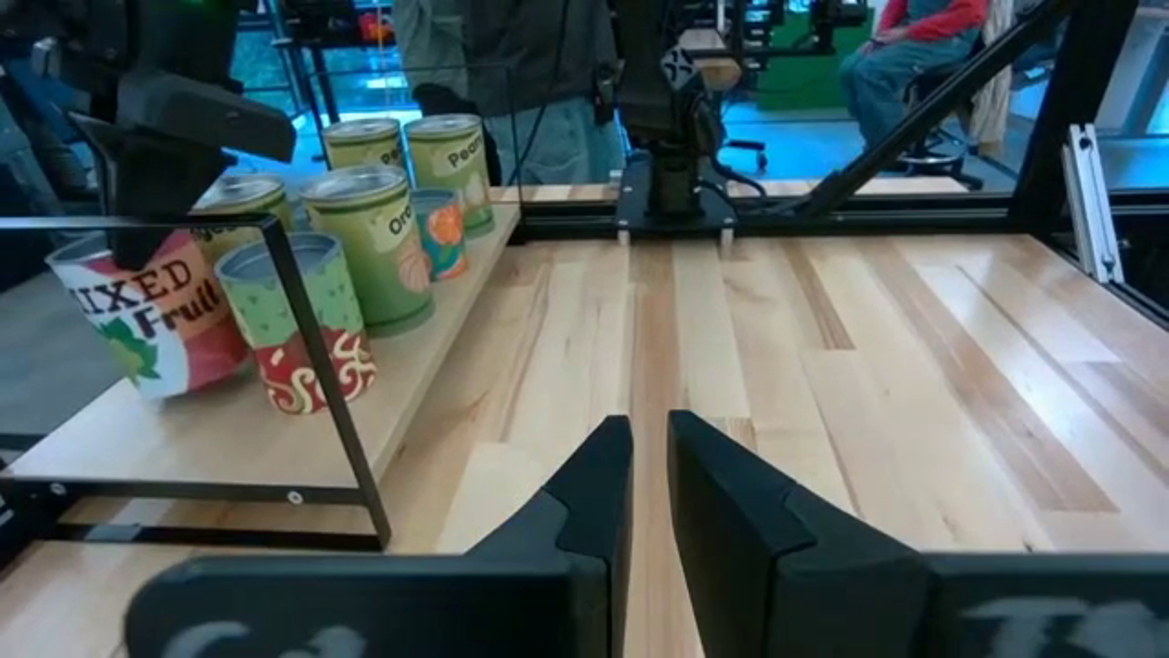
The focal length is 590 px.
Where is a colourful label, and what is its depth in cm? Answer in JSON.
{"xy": [156, 311], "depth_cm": 30.1}
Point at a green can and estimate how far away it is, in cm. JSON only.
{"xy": [355, 198], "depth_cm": 35.4}
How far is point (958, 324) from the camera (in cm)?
46.6
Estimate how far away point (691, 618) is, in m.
0.27
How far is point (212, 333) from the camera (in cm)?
32.2
